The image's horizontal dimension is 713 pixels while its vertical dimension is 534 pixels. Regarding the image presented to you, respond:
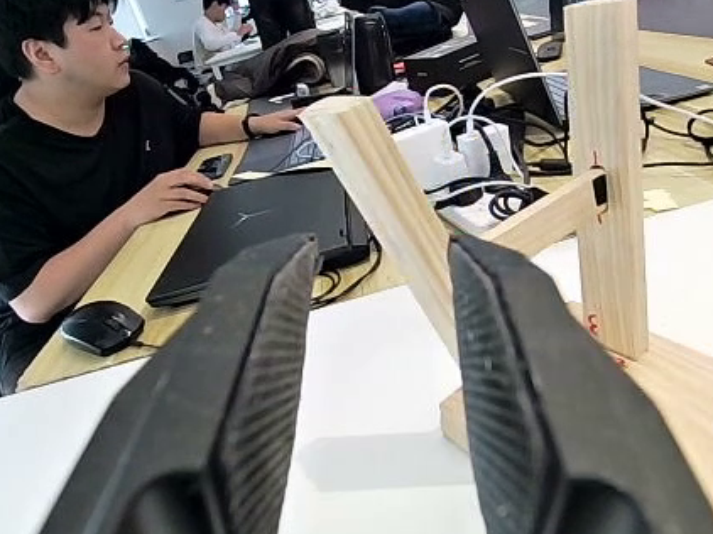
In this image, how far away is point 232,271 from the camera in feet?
0.266

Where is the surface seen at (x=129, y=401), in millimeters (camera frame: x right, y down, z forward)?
(-27, 16, 63)

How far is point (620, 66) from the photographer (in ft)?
0.707

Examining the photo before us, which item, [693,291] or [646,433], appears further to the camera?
[693,291]

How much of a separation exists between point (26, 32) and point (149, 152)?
0.968 ft

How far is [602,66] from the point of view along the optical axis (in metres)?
0.221

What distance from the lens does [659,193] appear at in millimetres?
537

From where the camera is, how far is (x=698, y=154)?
58.8 cm

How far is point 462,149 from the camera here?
1.947 ft

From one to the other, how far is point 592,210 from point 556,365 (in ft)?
0.711

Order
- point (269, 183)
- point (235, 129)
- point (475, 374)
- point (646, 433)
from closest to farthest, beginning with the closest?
1. point (646, 433)
2. point (475, 374)
3. point (269, 183)
4. point (235, 129)

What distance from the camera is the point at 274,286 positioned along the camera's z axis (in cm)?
7.8

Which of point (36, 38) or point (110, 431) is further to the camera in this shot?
point (36, 38)

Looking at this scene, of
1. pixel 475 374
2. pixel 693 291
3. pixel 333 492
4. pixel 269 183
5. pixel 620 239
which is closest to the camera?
pixel 475 374

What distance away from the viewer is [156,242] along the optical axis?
0.828m

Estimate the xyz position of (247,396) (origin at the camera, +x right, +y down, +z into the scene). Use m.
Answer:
(-0.013, 0.016, 0.064)

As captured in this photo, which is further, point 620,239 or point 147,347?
point 147,347

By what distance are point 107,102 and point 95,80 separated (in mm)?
99

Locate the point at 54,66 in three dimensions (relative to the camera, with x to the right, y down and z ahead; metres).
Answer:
(-0.520, -0.347, 0.898)

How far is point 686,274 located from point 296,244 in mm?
421

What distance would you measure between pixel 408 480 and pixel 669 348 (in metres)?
0.180

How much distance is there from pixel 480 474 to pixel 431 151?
22.25 inches

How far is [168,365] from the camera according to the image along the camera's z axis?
0.216ft
